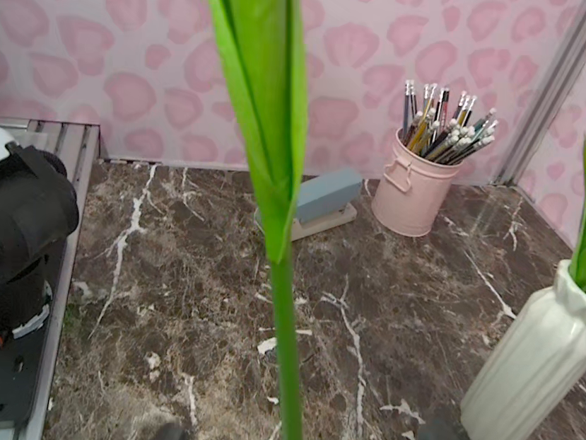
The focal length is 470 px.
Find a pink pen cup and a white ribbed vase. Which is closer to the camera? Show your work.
Pink pen cup: at (415, 184), depth ≈ 61.6 cm
White ribbed vase: at (547, 349), depth ≈ 36.4 cm
Compare the depths: 36.4 < 61.6
Closer to the camera: white ribbed vase
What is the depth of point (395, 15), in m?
0.700
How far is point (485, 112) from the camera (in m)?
0.830
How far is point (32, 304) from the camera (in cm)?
40.1
